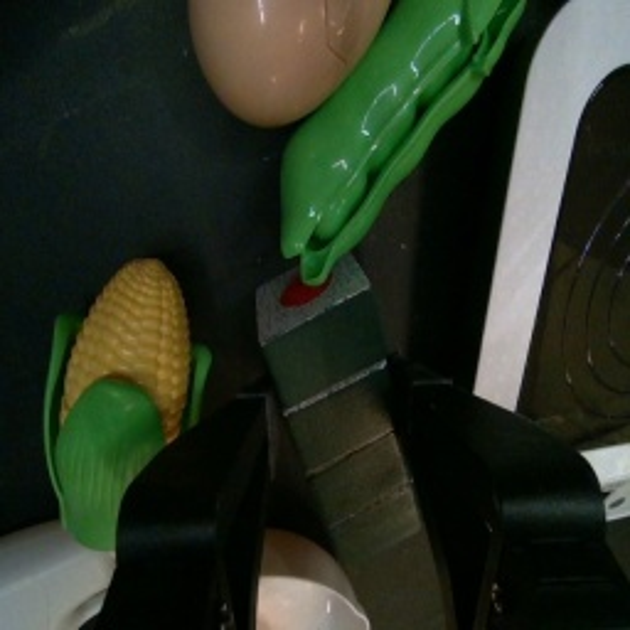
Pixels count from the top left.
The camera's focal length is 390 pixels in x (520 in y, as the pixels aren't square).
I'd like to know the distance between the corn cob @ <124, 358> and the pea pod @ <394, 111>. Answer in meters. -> 0.093 m
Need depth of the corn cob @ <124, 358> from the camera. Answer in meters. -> 0.112 m
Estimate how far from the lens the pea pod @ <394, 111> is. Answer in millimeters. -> 105 mm
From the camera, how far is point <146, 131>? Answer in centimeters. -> 11.8 cm
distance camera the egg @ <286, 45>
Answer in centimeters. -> 9.1 cm
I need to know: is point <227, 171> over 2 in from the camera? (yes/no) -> Yes
